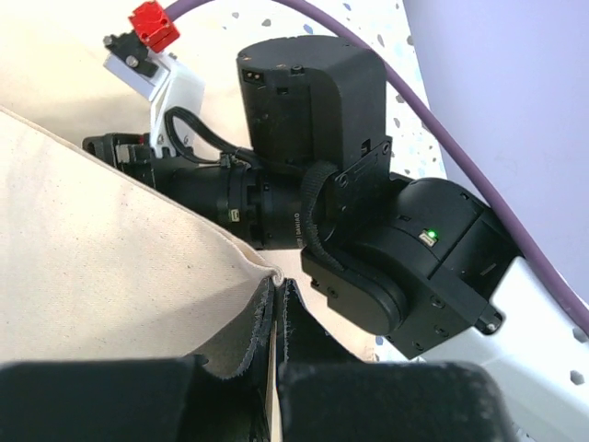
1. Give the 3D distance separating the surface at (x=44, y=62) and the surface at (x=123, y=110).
63 mm
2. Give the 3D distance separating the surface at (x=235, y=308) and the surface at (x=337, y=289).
49 mm
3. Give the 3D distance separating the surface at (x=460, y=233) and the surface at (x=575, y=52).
444 mm
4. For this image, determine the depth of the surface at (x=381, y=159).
185 mm
